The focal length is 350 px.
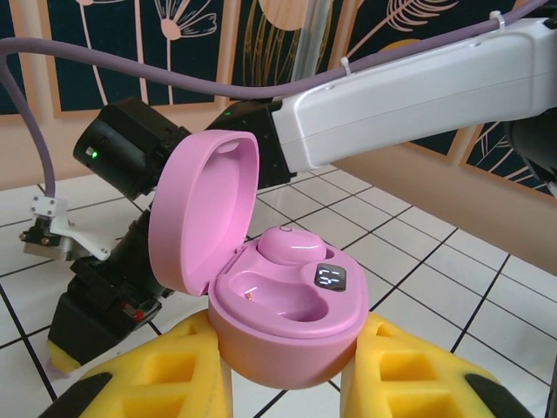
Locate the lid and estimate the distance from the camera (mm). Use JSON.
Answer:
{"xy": [204, 213], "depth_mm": 96}

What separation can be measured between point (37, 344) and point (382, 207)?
0.607m

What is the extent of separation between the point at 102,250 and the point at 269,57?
671 mm

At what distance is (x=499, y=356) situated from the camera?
1.362 ft

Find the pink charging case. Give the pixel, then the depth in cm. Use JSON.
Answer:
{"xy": [291, 305], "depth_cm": 8.6}

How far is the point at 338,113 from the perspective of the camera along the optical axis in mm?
233

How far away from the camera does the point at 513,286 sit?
1.809 feet

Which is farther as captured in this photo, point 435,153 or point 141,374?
point 435,153

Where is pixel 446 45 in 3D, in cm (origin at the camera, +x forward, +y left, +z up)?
(22.7, -11.3, 11.0)

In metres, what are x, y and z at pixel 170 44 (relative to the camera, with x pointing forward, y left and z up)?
(0.621, 0.194, 0.302)

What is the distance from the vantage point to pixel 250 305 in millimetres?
77

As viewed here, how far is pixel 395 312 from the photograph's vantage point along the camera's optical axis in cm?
45.0

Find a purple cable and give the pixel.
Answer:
(132, 67)

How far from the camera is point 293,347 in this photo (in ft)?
0.225

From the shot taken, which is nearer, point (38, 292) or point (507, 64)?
point (507, 64)

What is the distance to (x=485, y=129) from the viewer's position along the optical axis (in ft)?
2.229

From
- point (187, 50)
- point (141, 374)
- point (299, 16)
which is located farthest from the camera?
point (299, 16)

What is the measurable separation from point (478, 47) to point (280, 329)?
0.225 m

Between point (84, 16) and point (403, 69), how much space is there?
0.504 meters

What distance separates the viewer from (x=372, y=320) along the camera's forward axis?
8.3 centimetres
